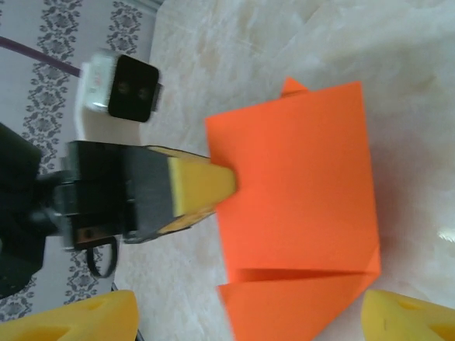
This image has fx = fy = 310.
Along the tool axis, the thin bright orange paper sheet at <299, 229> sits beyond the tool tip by 6 cm.
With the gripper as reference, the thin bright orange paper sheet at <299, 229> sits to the right.
